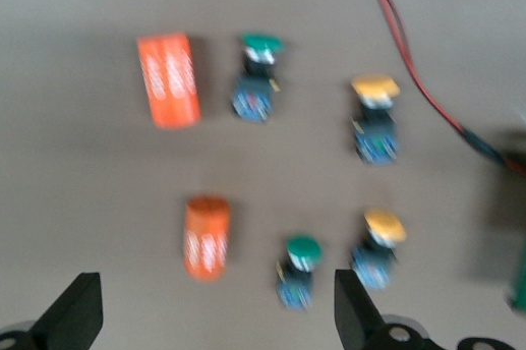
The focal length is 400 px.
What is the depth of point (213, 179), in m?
0.433
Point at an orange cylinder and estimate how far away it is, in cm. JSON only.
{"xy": [166, 57], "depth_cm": 35.3}
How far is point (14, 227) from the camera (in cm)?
46.7
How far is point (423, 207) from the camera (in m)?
0.427
